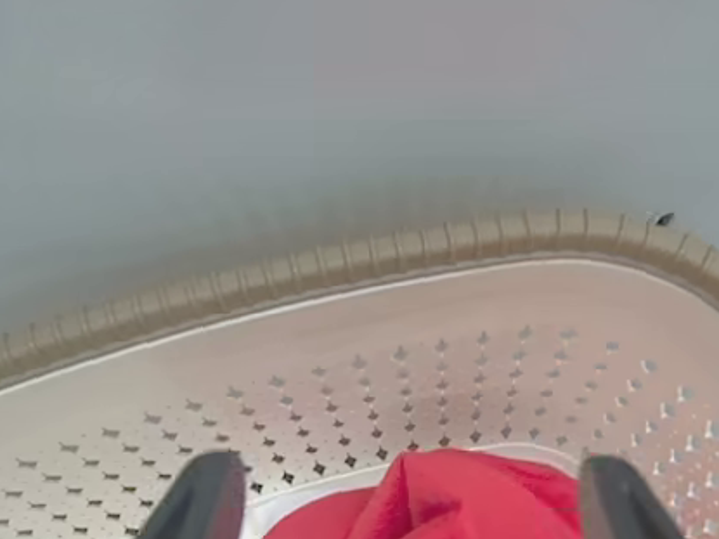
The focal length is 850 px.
Query: please estimate depth for point <87, 168>
A. 20.0 centimeters
B. 9.1 centimeters
Result: A. 20.0 centimeters
Query: Of point <558, 418> and point <404, 259>, which is a longer way from the camera?
A. point <404, 259>
B. point <558, 418>
Result: B. point <558, 418>
Query: Give me the depth of point <655, 319>.
A. 20.1 centimeters
B. 32.5 centimeters
Result: A. 20.1 centimeters
